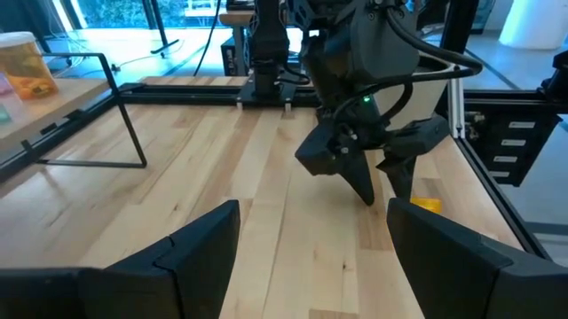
The white cap is located 40.2 centimetres from the end effector's fingertips.
